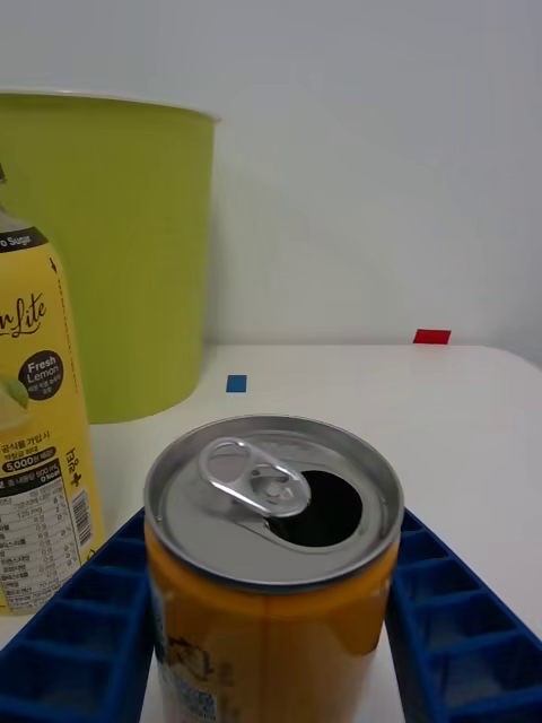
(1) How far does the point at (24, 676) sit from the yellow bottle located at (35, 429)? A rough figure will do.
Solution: Roughly 10 cm.
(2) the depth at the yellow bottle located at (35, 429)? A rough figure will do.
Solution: Its depth is about 17 cm.
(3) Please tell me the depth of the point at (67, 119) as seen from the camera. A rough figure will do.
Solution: Estimated at 26 cm.
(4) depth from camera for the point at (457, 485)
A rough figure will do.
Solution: It's 30 cm away.
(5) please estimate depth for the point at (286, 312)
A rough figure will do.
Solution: Roughly 53 cm from the viewpoint.
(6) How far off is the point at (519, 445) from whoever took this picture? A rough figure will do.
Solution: Roughly 35 cm.
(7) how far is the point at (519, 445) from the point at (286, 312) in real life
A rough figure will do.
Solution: ~28 cm
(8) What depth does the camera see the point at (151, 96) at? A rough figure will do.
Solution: Around 42 cm.
